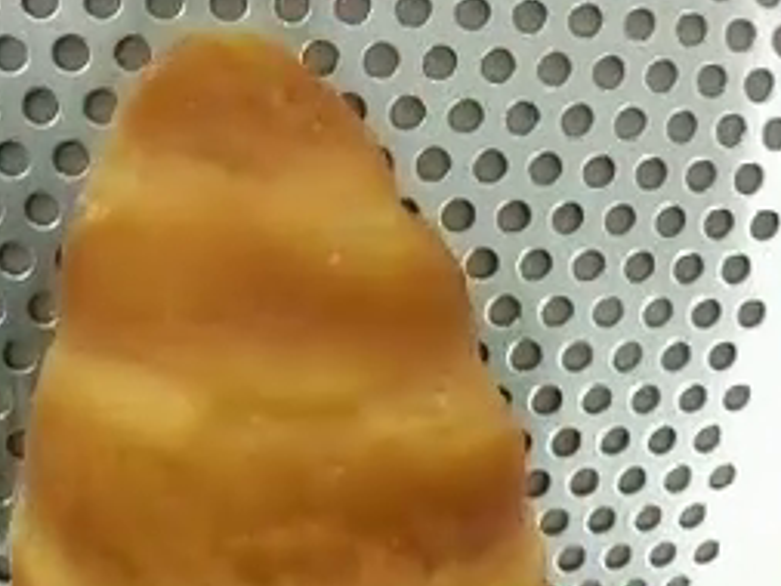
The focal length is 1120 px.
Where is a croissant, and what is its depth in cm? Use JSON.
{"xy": [267, 476], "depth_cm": 11.7}
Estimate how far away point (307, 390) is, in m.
0.12
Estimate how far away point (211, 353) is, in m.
0.12
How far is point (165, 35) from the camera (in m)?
0.14
